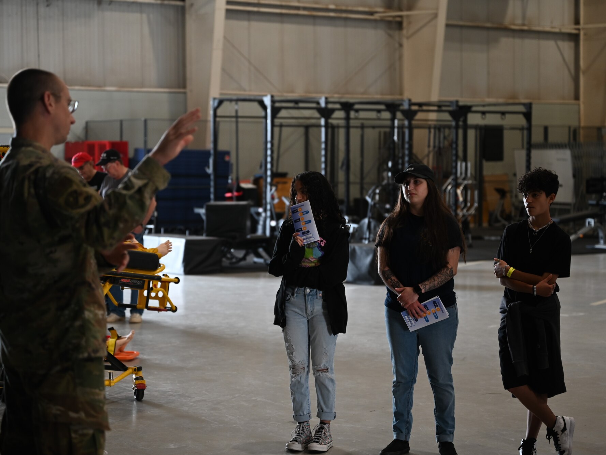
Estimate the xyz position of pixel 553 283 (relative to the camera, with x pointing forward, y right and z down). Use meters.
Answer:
(3.63, 1.18, 0.27)

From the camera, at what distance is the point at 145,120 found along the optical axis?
16.2 m

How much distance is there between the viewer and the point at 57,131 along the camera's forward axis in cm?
217

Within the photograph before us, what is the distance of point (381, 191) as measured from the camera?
19.5m

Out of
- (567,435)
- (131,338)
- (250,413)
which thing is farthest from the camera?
(131,338)

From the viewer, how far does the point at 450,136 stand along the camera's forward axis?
19.3 meters

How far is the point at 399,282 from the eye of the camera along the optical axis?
3.87 metres

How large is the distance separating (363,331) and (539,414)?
3.74m

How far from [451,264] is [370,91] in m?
16.8

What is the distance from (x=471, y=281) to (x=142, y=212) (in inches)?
368

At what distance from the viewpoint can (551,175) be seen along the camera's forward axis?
12.1 feet

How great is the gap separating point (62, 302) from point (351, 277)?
8.72m

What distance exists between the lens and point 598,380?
5541mm

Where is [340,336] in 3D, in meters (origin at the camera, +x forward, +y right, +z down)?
(7.10, 0.35, 1.00)

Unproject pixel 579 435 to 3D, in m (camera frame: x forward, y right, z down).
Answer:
(4.31, 1.55, 1.16)

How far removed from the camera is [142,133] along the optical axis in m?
17.6

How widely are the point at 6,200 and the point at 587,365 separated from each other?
5089 mm

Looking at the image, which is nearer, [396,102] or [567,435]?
[567,435]

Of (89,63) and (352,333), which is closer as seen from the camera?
(352,333)

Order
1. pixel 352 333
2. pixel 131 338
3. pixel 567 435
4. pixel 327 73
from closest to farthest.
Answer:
pixel 567 435, pixel 131 338, pixel 352 333, pixel 327 73

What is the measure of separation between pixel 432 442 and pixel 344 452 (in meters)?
0.52

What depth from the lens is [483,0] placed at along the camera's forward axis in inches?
833
